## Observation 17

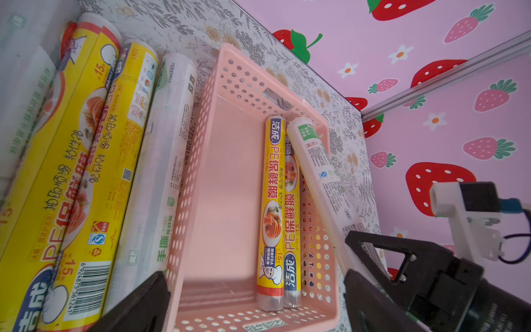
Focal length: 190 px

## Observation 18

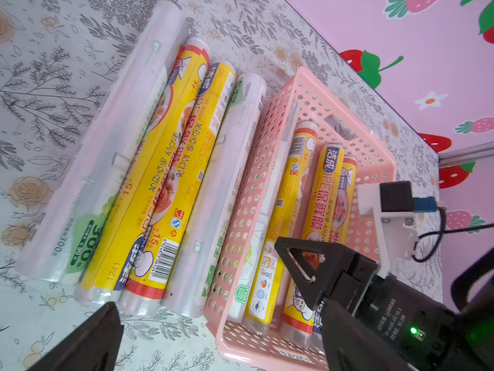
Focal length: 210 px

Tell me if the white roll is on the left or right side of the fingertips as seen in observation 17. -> left
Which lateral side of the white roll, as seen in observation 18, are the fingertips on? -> right
